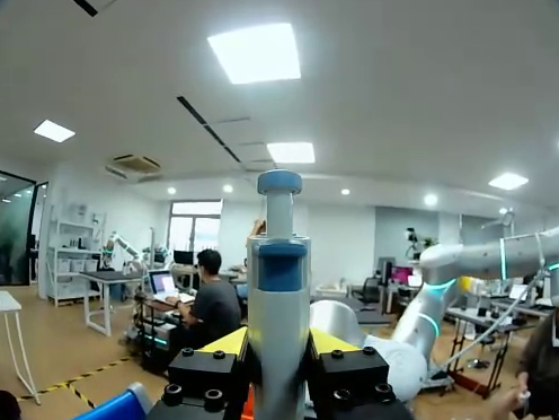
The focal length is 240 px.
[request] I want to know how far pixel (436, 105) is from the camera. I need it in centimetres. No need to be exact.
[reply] Roughly 178 centimetres from the viewpoint.
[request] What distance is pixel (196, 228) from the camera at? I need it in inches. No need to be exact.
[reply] About 230 inches.
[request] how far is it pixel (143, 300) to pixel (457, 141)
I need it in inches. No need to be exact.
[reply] Looks like 147 inches.
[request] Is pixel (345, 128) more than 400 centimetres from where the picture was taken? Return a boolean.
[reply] false
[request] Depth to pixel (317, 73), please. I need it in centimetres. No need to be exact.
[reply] 174 centimetres or so.
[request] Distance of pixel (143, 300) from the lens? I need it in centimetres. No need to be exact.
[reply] It's about 170 centimetres away.
